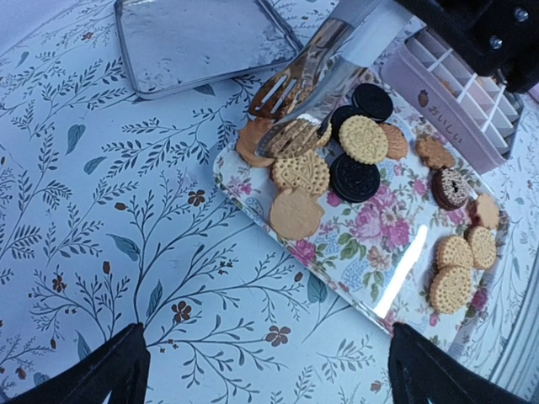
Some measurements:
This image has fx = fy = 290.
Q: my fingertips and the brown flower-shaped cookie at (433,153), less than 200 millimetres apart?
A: no
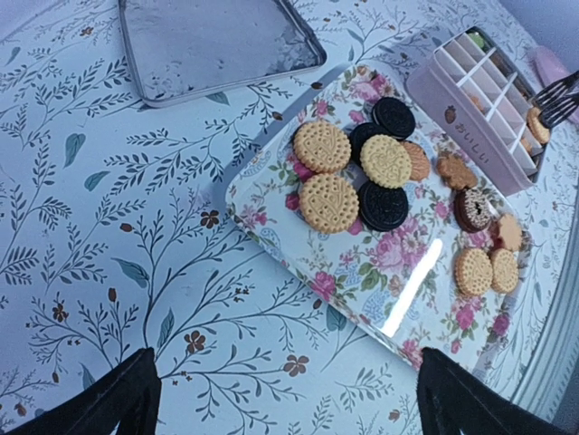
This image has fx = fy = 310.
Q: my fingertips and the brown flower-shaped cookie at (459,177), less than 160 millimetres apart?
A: no
